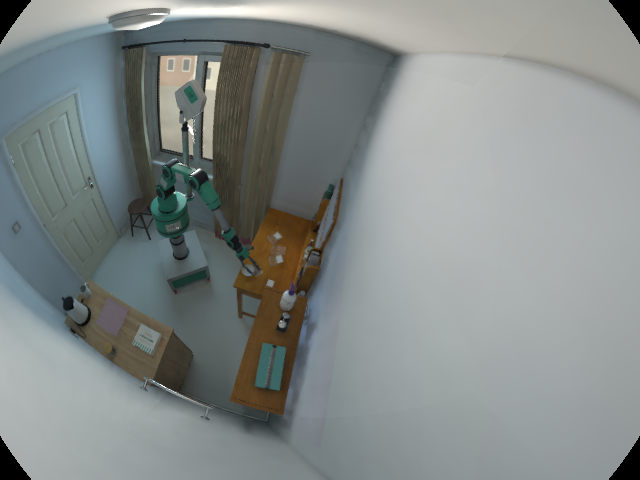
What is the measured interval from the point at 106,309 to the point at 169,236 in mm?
854

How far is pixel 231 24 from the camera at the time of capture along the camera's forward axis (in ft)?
3.521

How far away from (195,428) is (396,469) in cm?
70.0

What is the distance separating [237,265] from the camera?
8.592ft

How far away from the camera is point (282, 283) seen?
1.808m

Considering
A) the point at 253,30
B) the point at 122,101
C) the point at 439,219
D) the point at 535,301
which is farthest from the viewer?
the point at 122,101

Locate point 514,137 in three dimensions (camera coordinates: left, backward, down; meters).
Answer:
(-0.252, -0.194, -0.133)

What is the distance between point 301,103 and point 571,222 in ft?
5.986

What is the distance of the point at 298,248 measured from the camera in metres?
2.096

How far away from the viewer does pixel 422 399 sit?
8.98 inches

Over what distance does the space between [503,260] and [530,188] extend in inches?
3.44

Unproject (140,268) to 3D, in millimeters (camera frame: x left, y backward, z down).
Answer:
(2176, -2124, 345)

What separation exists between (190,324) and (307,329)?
4.988 feet

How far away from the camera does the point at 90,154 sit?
52.21 inches

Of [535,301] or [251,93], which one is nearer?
[535,301]

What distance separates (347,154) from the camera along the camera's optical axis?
1.821m

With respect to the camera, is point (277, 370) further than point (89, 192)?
No

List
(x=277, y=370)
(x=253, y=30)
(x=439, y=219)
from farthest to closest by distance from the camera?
1. (x=253, y=30)
2. (x=277, y=370)
3. (x=439, y=219)

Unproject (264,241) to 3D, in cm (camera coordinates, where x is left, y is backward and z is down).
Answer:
(50.9, -203.2, 1.4)

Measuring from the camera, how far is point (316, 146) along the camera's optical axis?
1810 mm

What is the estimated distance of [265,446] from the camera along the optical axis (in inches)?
22.74

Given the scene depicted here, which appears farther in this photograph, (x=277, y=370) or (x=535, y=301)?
(x=277, y=370)

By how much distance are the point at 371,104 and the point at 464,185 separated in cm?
152.0
